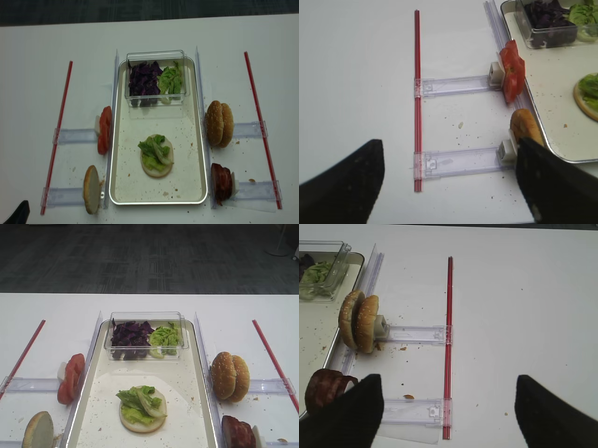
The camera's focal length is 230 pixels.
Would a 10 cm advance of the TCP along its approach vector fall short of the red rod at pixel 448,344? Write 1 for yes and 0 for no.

1

